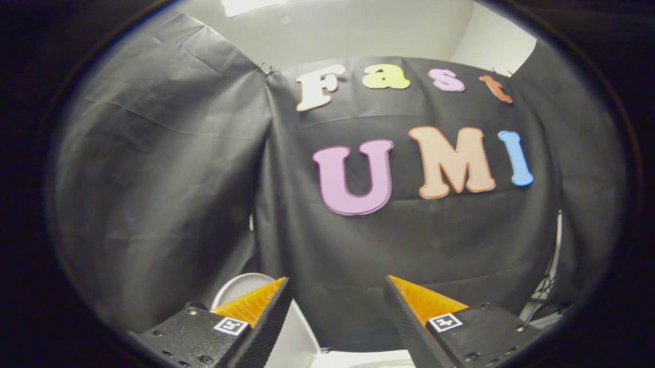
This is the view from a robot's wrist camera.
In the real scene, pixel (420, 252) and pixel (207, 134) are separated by 84.0 cm, point to point.
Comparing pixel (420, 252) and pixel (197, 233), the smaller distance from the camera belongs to pixel (197, 233).
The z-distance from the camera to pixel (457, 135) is 56.0 cm.
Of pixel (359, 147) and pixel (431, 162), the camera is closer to pixel (431, 162).
